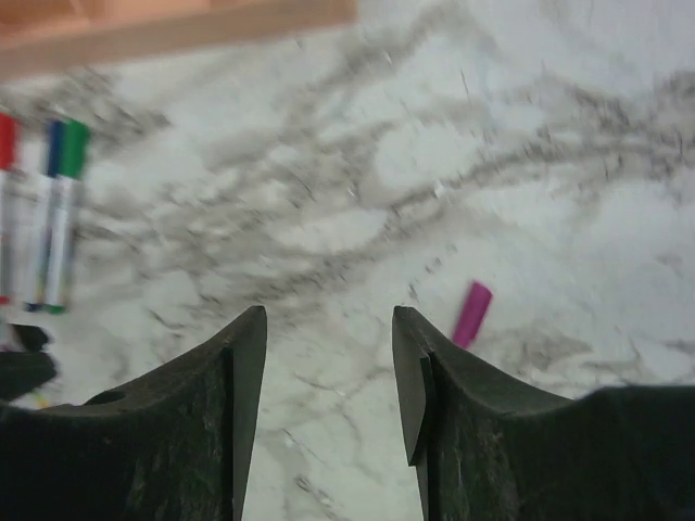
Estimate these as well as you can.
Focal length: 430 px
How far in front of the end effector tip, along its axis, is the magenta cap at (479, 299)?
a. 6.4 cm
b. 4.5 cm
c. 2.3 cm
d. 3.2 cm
a. 6.4 cm
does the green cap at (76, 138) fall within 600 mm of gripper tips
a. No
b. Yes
b. Yes
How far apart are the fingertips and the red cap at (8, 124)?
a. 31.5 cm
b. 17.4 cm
a. 31.5 cm
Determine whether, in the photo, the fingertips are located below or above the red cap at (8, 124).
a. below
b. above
a. below
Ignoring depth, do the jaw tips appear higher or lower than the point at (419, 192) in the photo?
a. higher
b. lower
b. lower
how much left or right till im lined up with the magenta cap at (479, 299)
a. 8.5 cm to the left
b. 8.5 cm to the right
b. 8.5 cm to the right
